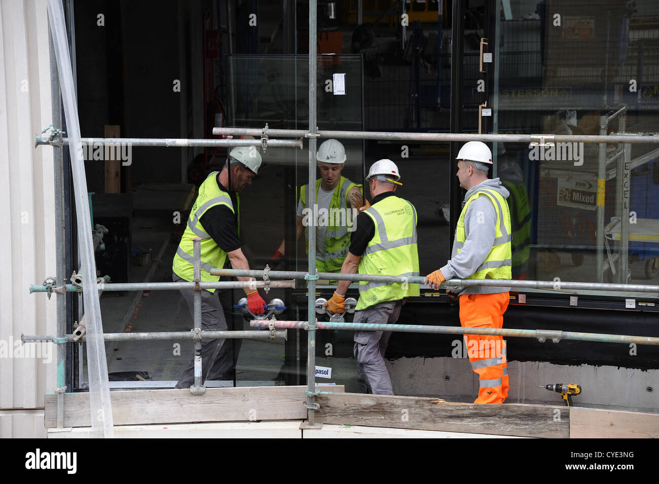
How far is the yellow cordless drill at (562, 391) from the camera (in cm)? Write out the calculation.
Edge pixels: (542, 386), (571, 406)
True span ≈ 30.4 cm
Span in pixels = √((571 − 542)² + (406 − 386)²) = 35 px
Focal length ≈ 1430 px
Distance from the camera = focal length × true span ÷ span in pixels = 1430 × 30.4 ÷ 35 = 1242.1 cm
